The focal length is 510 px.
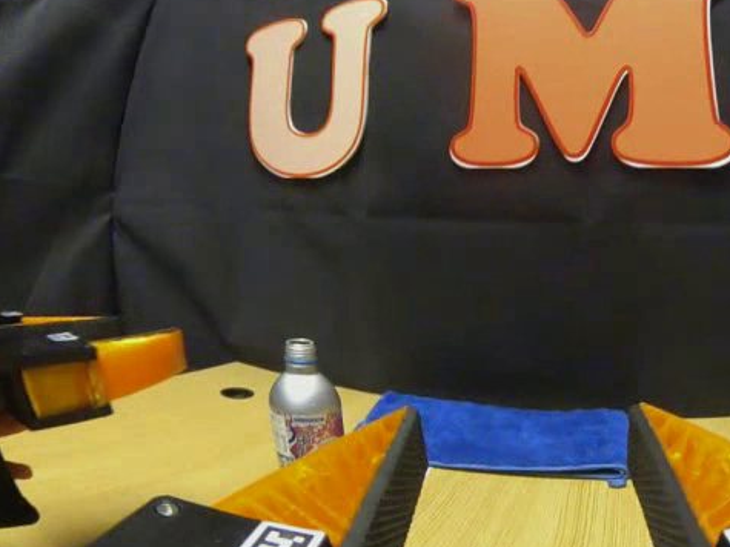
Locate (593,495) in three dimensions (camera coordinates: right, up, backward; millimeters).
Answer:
(207, -270, -416)

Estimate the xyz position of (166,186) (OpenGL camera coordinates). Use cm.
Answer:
(-38.9, 16.5, -87.1)

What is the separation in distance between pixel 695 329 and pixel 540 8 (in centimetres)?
50.2

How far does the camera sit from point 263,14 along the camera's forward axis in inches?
29.64

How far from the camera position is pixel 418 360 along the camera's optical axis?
0.699 m

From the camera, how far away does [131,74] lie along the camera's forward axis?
900 mm

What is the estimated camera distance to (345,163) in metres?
0.692

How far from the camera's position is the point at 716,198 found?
1.438ft

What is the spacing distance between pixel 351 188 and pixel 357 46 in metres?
0.239

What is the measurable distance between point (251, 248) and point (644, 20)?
0.698m

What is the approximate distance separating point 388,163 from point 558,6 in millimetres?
331

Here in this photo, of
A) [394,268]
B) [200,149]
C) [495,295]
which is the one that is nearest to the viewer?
[495,295]

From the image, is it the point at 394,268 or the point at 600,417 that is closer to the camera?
the point at 600,417

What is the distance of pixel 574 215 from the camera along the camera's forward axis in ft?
1.768

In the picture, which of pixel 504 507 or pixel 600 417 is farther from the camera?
pixel 600 417

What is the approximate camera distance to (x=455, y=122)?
0.592 m

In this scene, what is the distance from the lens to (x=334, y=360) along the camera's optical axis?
2.571 ft

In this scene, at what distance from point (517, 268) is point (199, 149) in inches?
23.74

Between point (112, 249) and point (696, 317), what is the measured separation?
100.1 cm

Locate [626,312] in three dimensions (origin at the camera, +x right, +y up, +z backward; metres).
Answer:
(0.309, -0.063, -0.529)

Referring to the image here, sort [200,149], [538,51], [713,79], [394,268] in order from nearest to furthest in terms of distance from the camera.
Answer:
[713,79], [538,51], [394,268], [200,149]

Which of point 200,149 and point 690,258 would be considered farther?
point 200,149

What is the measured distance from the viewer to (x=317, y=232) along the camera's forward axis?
2.474 feet
